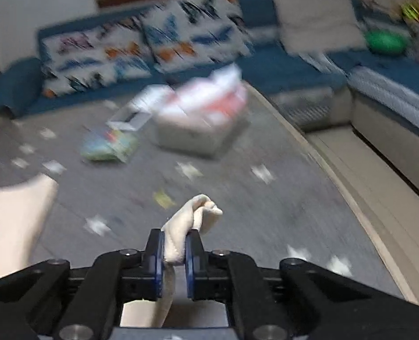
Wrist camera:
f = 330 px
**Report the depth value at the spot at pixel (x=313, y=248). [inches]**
11.0 inches or so.

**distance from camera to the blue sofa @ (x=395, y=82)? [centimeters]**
Depth: 138.2 centimeters.

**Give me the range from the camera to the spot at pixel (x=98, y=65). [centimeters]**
Roughly 172.3 centimeters.

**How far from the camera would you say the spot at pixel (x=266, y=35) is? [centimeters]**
204.7 centimeters or so.

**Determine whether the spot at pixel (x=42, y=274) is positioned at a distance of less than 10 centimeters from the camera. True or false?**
true

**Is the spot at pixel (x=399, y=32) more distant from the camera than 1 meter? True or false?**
true

